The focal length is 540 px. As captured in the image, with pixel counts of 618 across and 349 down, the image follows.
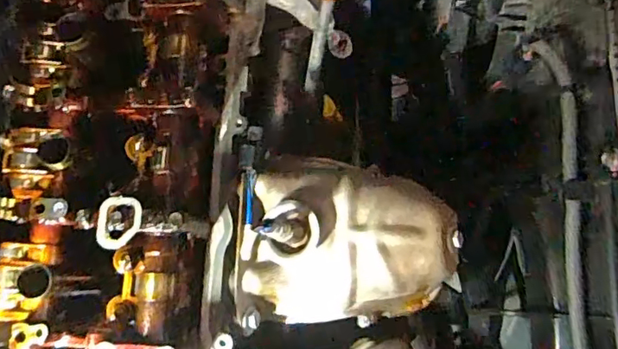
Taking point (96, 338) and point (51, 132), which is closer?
point (96, 338)

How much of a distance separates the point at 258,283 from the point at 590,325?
0.812ft

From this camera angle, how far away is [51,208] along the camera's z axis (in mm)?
401

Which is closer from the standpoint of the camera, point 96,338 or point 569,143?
point 96,338

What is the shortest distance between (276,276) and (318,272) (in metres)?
0.034

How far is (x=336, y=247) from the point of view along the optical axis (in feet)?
1.380

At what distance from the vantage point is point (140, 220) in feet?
1.257

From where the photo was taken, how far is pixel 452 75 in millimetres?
646

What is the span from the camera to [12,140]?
432mm

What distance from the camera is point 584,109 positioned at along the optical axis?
42.7cm

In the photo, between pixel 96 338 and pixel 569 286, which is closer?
pixel 96 338

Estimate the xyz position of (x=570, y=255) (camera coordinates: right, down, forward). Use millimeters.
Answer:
(199, 61, 414)

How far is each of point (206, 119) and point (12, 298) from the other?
7.98 inches

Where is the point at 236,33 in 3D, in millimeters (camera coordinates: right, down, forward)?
(-62, -121, 458)

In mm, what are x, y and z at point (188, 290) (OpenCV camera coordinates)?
(-96, 92, 429)

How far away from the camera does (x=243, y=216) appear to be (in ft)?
1.394

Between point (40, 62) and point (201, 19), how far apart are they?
0.139 meters

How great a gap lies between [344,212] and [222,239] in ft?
0.329

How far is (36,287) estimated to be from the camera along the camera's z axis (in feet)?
1.193

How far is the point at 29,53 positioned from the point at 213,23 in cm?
15.6

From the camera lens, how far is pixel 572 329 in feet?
1.350
